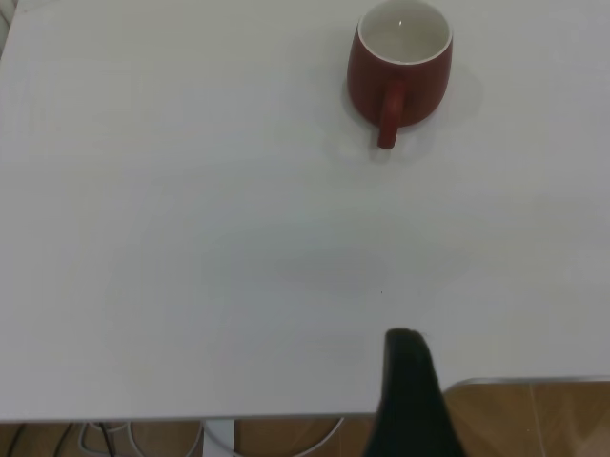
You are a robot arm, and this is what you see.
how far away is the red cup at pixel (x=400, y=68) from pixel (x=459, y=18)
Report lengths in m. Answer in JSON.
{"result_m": 0.177}
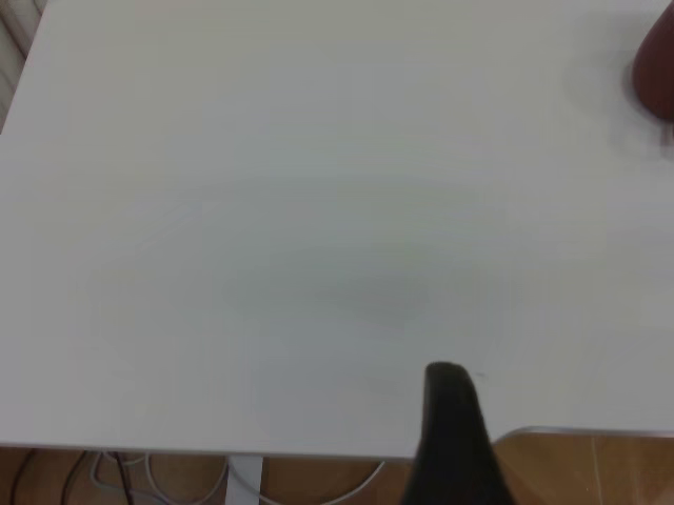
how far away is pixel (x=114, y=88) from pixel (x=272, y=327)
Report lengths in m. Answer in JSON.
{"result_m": 0.273}
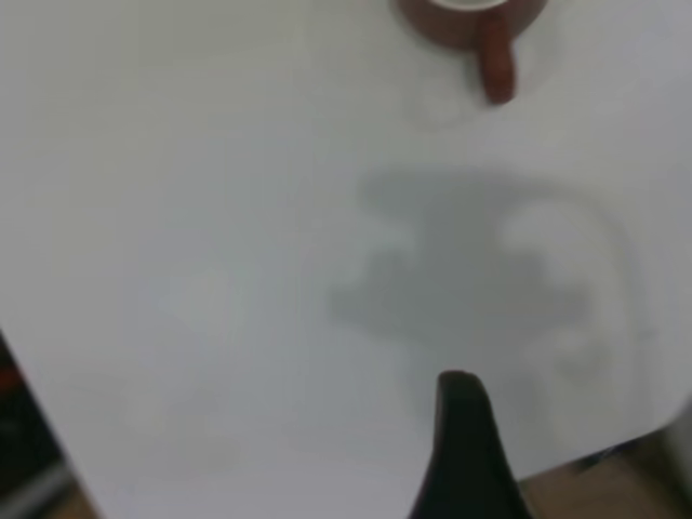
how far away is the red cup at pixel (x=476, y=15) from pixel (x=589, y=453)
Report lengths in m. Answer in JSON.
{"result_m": 0.278}
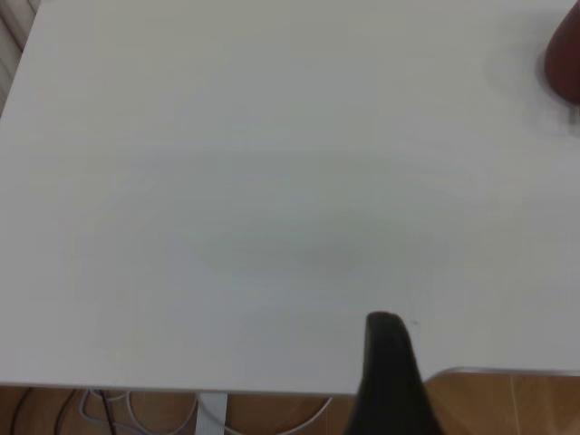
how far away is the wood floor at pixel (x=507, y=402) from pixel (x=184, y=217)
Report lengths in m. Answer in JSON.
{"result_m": 0.753}
